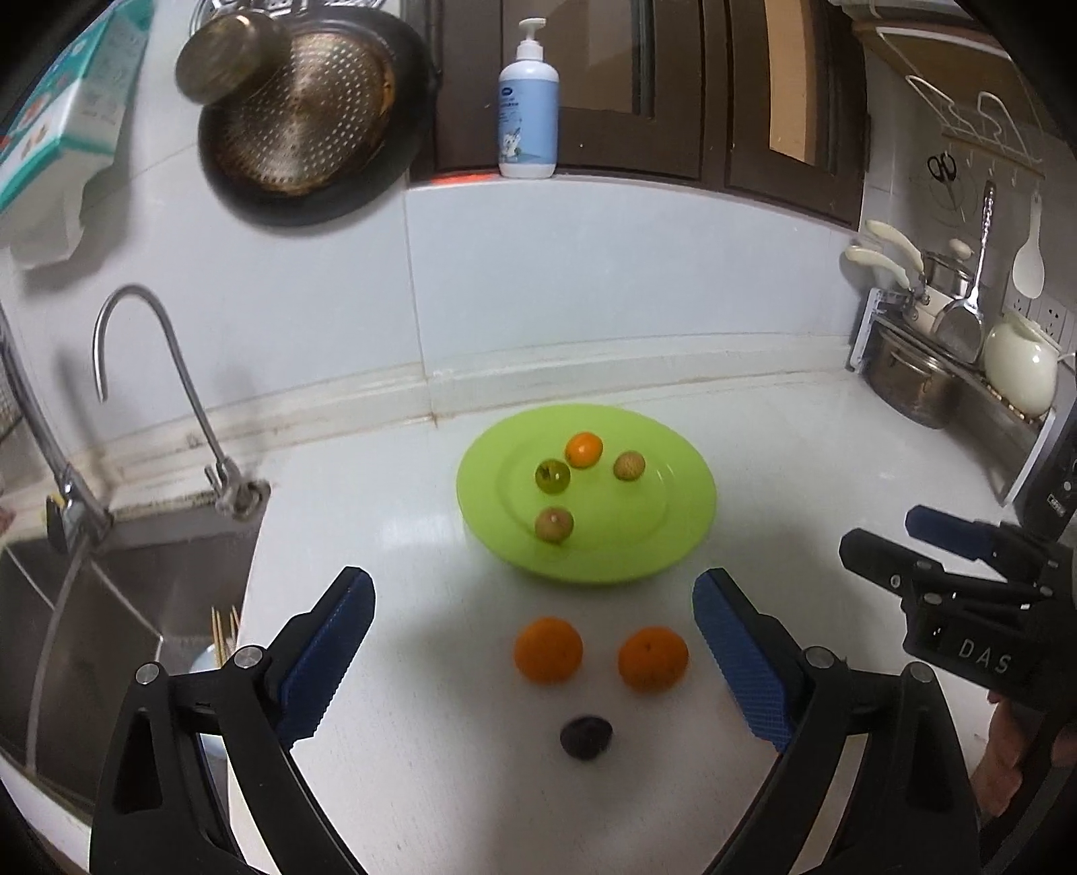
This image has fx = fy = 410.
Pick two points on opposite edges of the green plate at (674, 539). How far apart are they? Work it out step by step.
Real span ≈ 21.1 cm
Opposite edges: (456, 494), (716, 494)
Apparent span = 716 - 456 = 260 px
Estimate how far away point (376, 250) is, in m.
0.330
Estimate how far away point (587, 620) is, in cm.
25.3
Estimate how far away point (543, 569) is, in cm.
26.6
